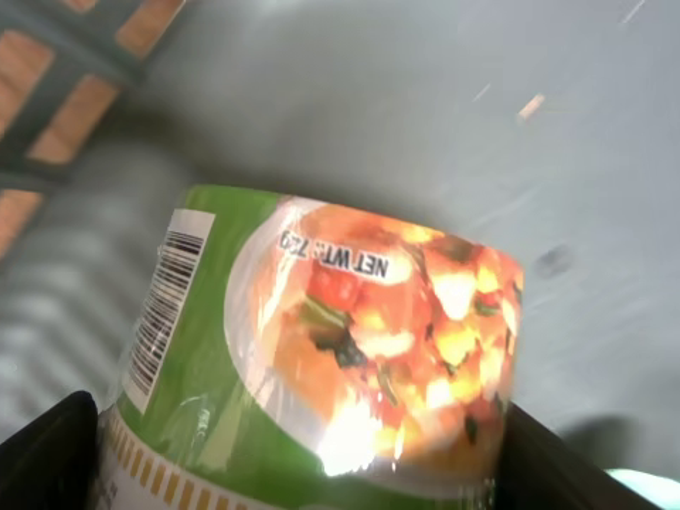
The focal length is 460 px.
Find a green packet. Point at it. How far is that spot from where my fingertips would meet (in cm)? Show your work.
Where the fingertips would meet: at (273, 419), depth ≈ 9.5 cm
Green packet: at (315, 383), depth ≈ 6.2 cm
Ahead = object depth - fingertip depth = 6.2 - 9.5 = -3.3 cm
Right of the fingertips ≈ 0.6 cm
Down from the fingertips ≈ -1.7 cm
Distance = √(ahead² + right² + down²) = √((-3.3)² + 0.6² + (-1.7)²) = 3.8 cm
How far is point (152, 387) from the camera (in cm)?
7.0
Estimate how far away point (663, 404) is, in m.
0.121
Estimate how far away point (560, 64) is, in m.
0.121
